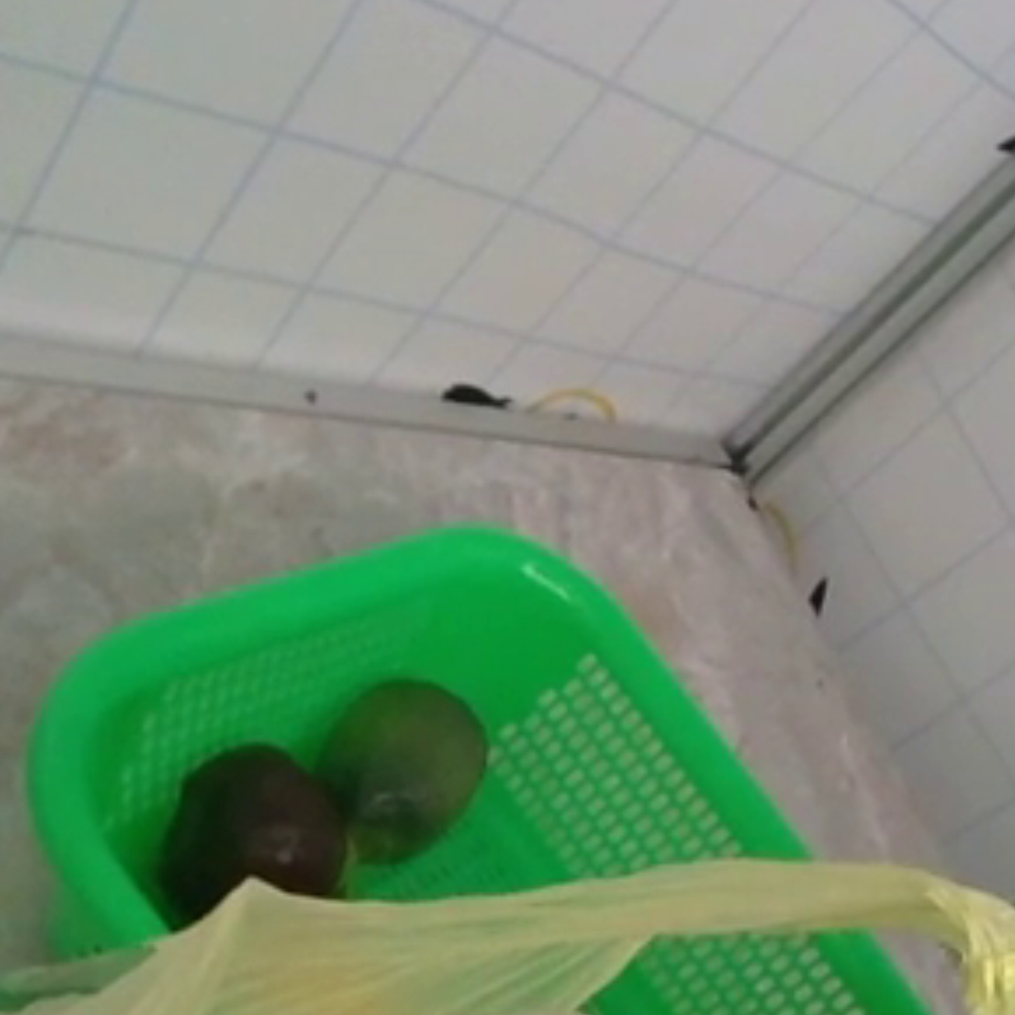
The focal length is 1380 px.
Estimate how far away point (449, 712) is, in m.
0.52
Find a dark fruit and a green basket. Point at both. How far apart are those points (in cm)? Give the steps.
Dark fruit: at (257, 817), depth ~ 44.3 cm
Green basket: at (617, 775), depth ~ 55.8 cm
Difference in the image plane ~ 11.4 cm
Depth difference = 55.8 - 44.3 = 11.5 cm
Distance = sqrt(difference in the image plane**2 + depth difference**2) = sqrt(11.4**2 + 11.5**2) = 16.2 cm
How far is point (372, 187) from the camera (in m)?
0.62
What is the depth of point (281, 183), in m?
0.59
